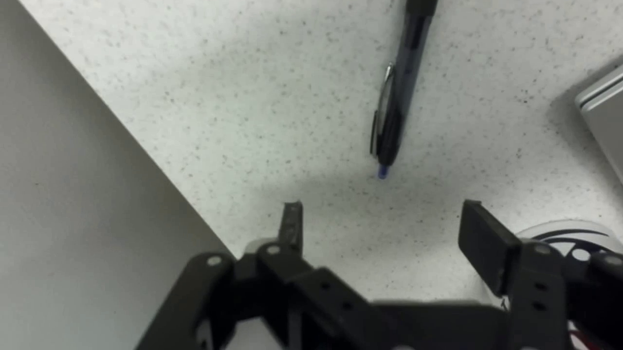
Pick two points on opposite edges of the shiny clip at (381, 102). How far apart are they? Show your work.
Real size ≈ 4.7 cm
Edges: (371, 154), (389, 63)
Apparent size = √((389 - 371)² + (154 - 63)²) = 93 px
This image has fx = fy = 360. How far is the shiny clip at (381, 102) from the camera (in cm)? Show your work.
Distance = focal length · real size / apparent size = 360 · 4.7 / 93 = 18.2 cm
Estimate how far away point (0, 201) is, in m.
0.218
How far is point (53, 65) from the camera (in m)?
0.180
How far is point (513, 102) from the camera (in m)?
0.169
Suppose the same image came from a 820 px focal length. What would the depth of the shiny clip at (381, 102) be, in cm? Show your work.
Distance = focal length · real size / apparent size = 820 · 4.7 / 93 = 41.4 cm
